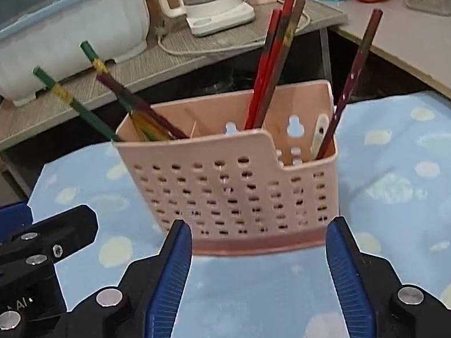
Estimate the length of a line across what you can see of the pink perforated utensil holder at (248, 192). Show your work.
Physical size ≈ 15.9 cm
Edge pixels: (219, 95), (241, 255)
Apparent size = √((241 - 219)² + (255 - 95)²) = 162 px
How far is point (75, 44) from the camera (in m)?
0.621
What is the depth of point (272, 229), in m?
0.324
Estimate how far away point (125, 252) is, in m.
0.371
